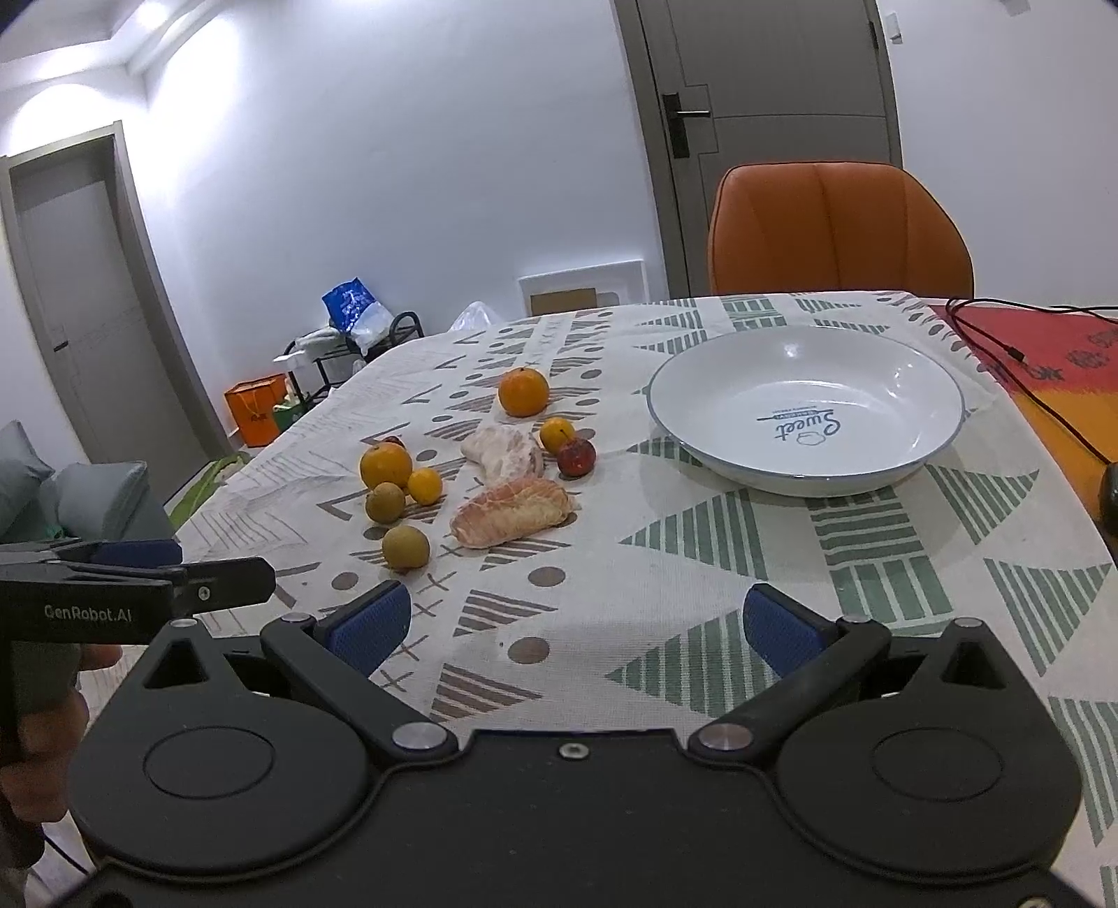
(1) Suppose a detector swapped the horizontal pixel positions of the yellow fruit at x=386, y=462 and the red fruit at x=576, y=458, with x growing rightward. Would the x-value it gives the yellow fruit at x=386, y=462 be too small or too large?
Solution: Too large
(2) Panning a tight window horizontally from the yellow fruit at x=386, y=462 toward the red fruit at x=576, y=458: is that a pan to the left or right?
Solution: Right
